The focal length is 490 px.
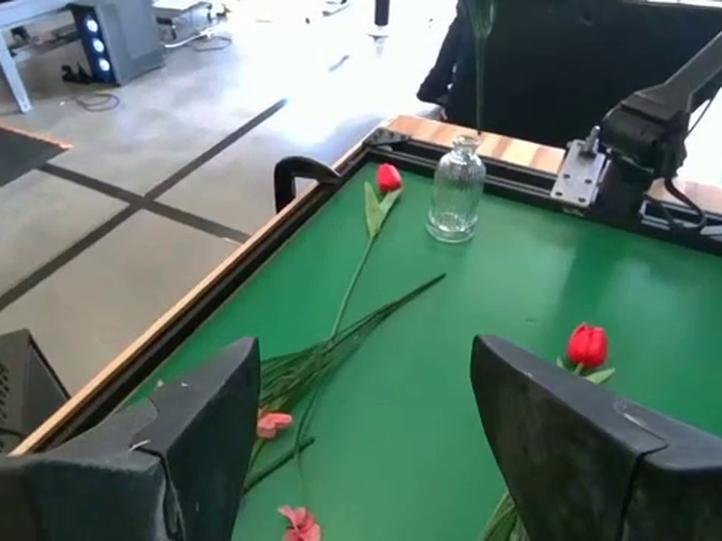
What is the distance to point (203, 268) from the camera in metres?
1.834

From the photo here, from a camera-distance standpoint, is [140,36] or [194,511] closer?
[194,511]

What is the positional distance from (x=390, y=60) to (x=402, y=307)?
337.9 cm

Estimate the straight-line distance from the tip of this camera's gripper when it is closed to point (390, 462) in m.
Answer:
0.342

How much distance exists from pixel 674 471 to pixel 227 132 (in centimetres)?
286.0

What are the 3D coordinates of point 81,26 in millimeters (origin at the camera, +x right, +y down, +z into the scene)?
(-1800, -1579, 2993)

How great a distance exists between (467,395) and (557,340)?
127 mm

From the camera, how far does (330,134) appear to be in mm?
2690

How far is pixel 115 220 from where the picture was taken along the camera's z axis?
205.9 cm

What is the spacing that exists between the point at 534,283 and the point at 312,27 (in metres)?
4.097

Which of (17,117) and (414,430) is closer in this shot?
(414,430)

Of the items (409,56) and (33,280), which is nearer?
(33,280)

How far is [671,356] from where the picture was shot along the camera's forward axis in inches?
20.28

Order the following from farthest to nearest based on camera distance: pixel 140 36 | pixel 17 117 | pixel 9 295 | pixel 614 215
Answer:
pixel 140 36
pixel 17 117
pixel 9 295
pixel 614 215

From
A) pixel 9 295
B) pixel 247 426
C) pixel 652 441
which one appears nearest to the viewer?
pixel 652 441

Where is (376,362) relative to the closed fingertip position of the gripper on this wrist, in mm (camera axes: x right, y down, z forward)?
(14, 74, 386)

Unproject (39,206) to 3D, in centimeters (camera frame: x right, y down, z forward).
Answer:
(-148.2, -29.6, 212.3)

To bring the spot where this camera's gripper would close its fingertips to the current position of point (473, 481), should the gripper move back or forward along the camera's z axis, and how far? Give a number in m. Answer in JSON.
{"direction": "forward", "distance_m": 0.300}

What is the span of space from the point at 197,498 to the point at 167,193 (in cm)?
236.2

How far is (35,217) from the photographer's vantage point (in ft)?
6.770

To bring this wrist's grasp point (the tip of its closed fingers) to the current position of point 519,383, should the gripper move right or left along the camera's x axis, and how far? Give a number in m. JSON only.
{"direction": "right", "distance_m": 0.026}

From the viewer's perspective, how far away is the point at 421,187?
737 mm

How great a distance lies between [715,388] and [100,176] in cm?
252.5

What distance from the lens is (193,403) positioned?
0.070 metres

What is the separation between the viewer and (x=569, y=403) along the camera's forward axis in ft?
0.244

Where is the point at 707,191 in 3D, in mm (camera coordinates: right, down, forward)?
(487, -111, 725)

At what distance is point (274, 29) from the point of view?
4036 mm
